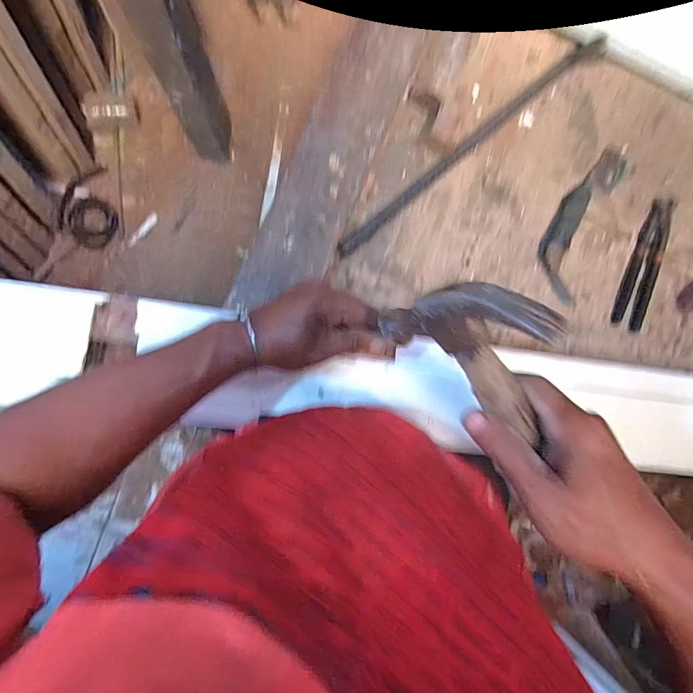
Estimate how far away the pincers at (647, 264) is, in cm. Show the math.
Edges: (669, 197), (627, 330)
Actual span ≈ 21.5 cm
Span in the image = √((669 - 627)² + (330 - 197)²) = 139 px
Focal length ≈ 410 px
Distance = focal length · actual span / span in the image = 410 · 21.5 / 139 = 63.4 cm
